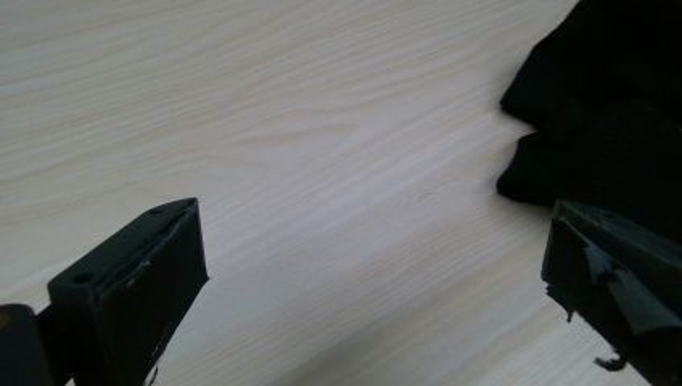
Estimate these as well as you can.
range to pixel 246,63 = 0.233 metres.
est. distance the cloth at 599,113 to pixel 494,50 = 0.103 metres.
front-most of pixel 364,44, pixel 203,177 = Pixel 203,177.
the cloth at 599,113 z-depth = 0.174 metres.
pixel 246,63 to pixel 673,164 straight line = 0.238 metres.
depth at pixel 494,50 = 0.253 metres.
